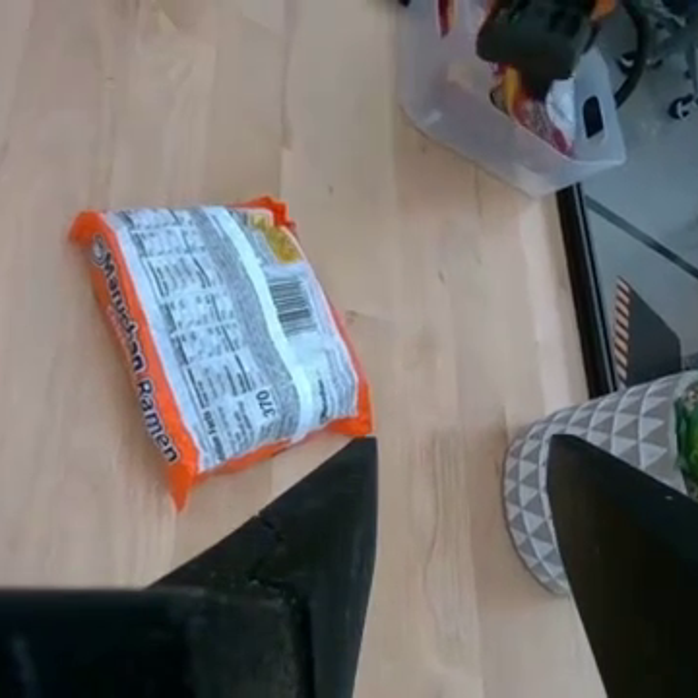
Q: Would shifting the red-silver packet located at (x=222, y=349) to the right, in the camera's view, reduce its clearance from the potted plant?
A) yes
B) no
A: A)
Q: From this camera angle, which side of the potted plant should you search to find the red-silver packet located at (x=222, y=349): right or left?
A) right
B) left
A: B)
